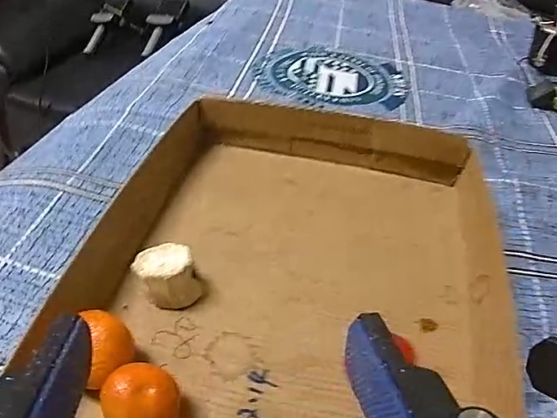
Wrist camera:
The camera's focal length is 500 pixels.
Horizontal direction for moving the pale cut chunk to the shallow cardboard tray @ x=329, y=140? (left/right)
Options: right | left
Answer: right
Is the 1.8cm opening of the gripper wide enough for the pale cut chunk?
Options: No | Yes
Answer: No
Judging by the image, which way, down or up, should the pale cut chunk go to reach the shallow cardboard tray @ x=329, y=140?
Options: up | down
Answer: up
